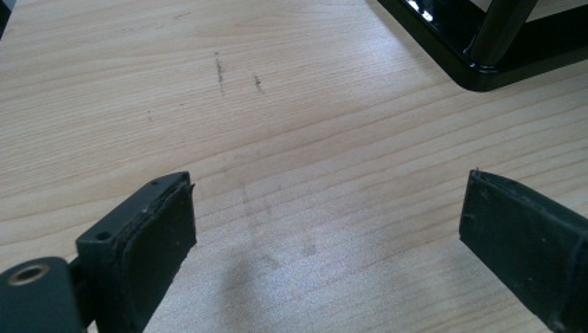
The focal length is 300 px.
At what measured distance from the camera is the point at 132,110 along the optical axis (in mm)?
171

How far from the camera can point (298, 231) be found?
12.5 cm

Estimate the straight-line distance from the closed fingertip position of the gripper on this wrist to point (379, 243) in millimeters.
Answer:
34

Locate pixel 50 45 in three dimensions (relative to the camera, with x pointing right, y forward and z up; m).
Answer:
(-0.173, 0.212, 0.087)

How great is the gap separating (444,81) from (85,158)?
19.6 cm

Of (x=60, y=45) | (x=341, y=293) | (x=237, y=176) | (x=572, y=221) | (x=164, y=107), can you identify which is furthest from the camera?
(x=60, y=45)

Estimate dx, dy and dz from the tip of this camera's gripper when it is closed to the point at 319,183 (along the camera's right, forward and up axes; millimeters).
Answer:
(2, 23, 0)

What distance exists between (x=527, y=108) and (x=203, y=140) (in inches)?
6.52

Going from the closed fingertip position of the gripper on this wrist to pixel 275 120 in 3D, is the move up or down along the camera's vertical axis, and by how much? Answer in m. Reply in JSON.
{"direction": "up", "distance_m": 0.032}

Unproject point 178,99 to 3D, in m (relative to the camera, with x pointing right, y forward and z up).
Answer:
(-0.067, 0.173, 0.039)

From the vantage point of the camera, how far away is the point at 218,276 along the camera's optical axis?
118 millimetres

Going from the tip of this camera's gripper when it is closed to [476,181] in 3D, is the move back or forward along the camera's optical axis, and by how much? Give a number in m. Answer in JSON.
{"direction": "back", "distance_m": 0.035}

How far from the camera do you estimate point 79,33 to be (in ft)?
0.715

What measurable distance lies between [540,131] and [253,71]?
153 millimetres

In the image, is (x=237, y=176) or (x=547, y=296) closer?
(x=547, y=296)

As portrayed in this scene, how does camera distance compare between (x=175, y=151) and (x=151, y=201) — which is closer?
(x=151, y=201)

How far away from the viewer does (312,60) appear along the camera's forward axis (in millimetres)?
182

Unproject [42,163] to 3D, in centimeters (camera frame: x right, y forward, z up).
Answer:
(-13.1, 15.5, 0.2)

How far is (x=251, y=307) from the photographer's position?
0.111 m

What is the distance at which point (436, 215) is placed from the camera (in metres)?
0.124

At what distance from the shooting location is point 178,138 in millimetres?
158

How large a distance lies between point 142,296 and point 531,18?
25.1cm

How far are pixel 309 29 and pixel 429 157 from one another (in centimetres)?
11.8

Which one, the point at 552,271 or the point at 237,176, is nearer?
the point at 552,271

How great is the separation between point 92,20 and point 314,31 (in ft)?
0.560

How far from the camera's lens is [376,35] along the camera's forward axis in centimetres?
19.1

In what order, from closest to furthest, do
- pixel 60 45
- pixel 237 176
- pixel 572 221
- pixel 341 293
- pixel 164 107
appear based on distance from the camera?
pixel 572 221, pixel 341 293, pixel 237 176, pixel 164 107, pixel 60 45
